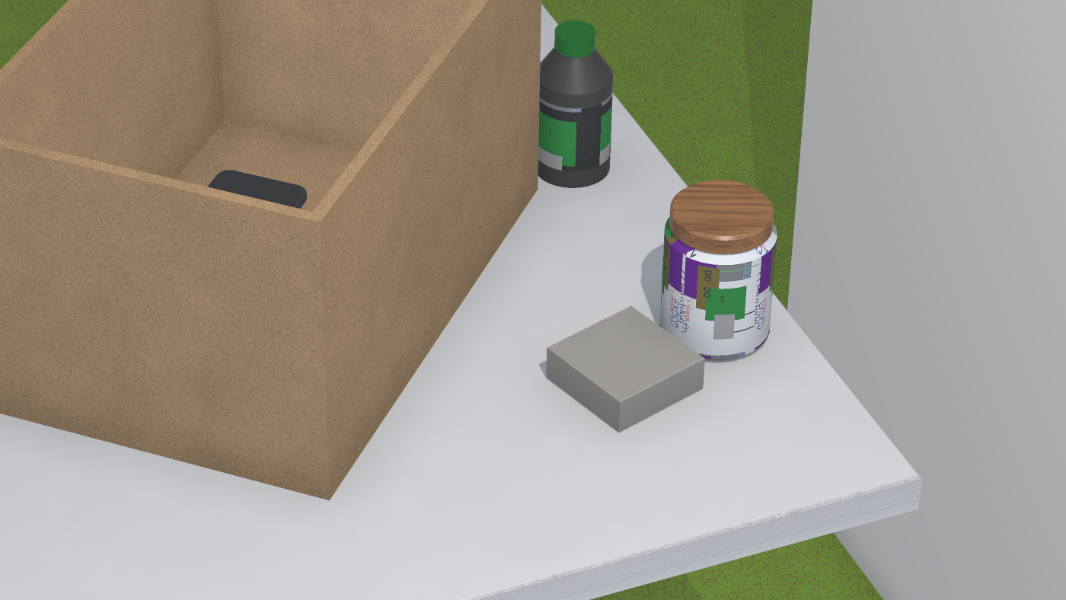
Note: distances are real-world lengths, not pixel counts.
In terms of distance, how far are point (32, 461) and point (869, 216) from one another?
0.928m

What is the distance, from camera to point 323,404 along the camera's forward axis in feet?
6.181

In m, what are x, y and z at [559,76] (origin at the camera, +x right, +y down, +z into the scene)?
(0.019, -0.162, 2.171)

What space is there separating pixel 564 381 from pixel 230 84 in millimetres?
407

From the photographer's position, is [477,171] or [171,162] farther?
[171,162]

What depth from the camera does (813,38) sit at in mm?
2648

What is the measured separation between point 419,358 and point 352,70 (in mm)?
272

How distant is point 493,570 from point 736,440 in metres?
0.207

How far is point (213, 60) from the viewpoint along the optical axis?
223.1 cm

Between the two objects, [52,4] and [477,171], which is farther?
[52,4]

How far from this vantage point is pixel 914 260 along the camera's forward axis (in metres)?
2.559

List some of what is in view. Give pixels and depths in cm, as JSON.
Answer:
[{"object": "box", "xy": [625, 368], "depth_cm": 200.1}, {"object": "bottle", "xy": [575, 109], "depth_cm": 217.6}]

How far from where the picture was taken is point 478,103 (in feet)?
6.682

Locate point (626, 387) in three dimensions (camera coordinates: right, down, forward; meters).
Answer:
(0.062, 0.058, 1.985)

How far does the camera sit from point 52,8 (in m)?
3.594

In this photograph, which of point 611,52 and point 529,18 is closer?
point 529,18

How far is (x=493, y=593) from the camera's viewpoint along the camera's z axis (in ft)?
6.116

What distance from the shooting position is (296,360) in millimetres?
1871
